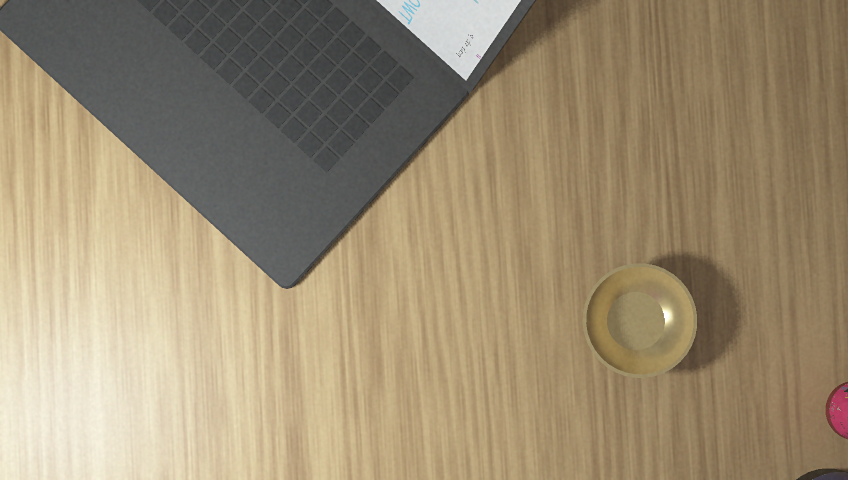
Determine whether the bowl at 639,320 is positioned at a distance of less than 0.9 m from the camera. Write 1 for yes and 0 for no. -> 0
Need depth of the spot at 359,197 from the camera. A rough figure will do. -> 1.4 m
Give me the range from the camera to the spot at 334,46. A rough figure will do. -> 1.4 m
